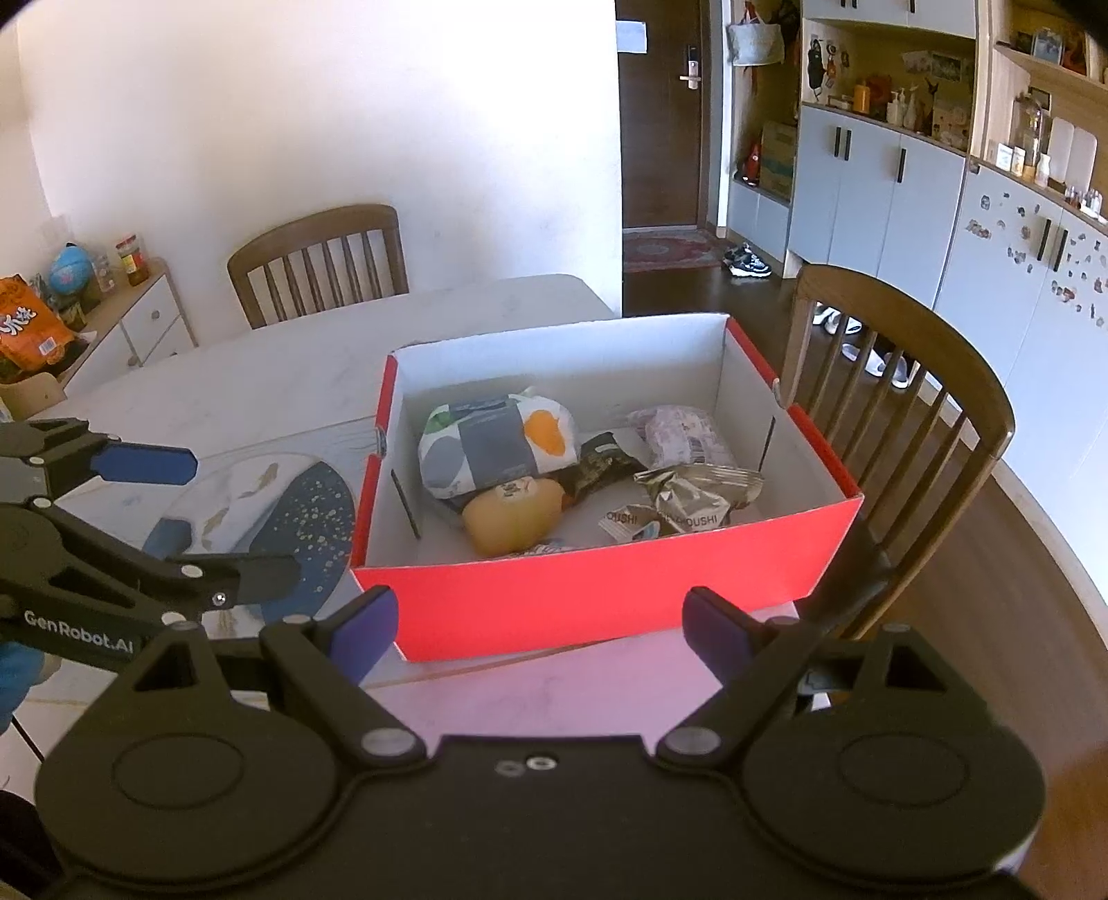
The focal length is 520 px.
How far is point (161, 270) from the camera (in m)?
1.053
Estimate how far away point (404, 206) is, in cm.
117.7
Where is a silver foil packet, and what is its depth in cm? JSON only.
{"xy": [700, 496], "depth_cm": 34.3}
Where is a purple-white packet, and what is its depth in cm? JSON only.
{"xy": [683, 435], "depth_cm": 38.4}
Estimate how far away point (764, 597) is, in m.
0.305
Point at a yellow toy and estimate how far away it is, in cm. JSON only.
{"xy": [512, 520], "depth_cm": 34.3}
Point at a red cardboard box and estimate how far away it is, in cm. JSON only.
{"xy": [602, 589], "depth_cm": 26.6}
